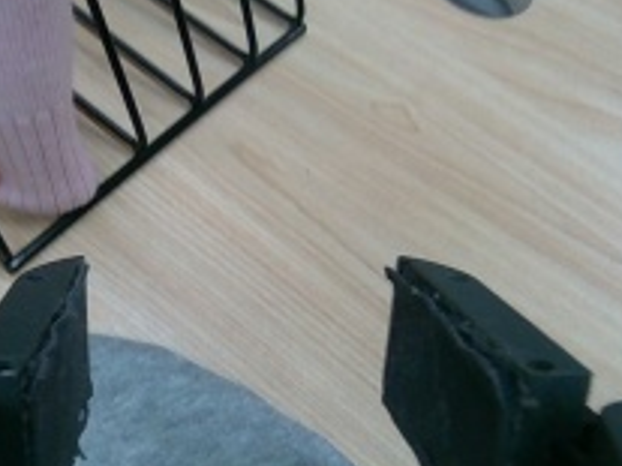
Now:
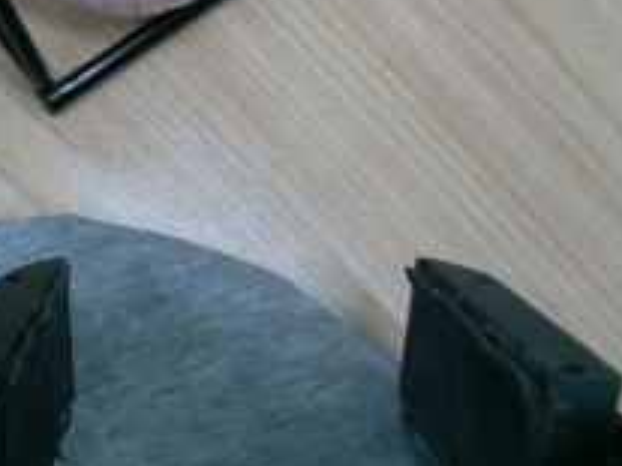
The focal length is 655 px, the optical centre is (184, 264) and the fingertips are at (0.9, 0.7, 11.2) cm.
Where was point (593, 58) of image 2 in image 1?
[318, 203]
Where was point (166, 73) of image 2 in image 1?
[78, 243]
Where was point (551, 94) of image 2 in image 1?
[298, 225]
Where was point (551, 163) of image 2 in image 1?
[304, 263]
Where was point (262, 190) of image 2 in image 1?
[145, 302]
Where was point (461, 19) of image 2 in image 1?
[242, 191]
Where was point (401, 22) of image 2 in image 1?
[209, 196]
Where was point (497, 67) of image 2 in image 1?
[266, 215]
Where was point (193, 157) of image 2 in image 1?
[101, 289]
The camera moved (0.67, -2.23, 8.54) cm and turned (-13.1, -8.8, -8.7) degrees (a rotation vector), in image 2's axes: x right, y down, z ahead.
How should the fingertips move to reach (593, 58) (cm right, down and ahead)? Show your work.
Match in image 1: (318, 203)
Lens distortion: small
With the camera's turn undone = (318, 203) rotated by (13.1, 8.8, 8.7) degrees = (457, 71)
Shift in x = 457 - 593 = -136 px
Pixels from centre = 457 - 184 = 273 px
Depth = (focal length · move right - pixels from centre · move ahead) / shift = (655 · 0.67 - 273 · 8.54) / (-136) = (438.85 - 2331.42) / (-136) = -1892.57 / (-136) = 13.9 cm
Right of the camera = (x - centre x) · depth / focal length = (593 - 184) · 13.9 / 655 = 8.7 cm
Down from the camera = (y - centre y) · depth / focal length = (58 - 264) · 13.9 / 655 = -4.4 cm
Offset = (right, down, depth) - fingertips = (8.7, -4.4, 13.9) - (0.9, 0.7, 11.2) = (7.8, -5.1, 2.7) cm
If I closed now, would that point be between the fingertips? no
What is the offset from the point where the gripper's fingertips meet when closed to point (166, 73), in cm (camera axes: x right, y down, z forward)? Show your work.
Match in image 1: (78, 243)
Lens distortion: small
With the camera's turn undone = (78, 243) rotated by (13.1, 8.8, 8.7) degrees = (194, 82)
Shift in x = 194 - 166 = 28 px
Pixels from centre = 194 - 184 = 10 px
Depth = (focal length · move right - pixels from centre · move ahead) / shift = (655 · 0.67 - 10 · 8.54) / 28 = (438.85 - 85.4) / 28 = 353.45 / 28 = 12.6 cm
Right of the camera = (x - centre x) · depth / focal length = (166 - 184) · 12.6 / 655 = -0.3 cm
Down from the camera = (y - centre y) · depth / focal length = (73 - 264) · 12.6 / 655 = -3.7 cm
Offset = (right, down, depth) - fingertips = (-0.3, -3.7, 12.6) - (0.9, 0.7, 11.2) = (-1.2, -4.4, 1.4) cm
If I closed now, would that point be between the fingertips? no
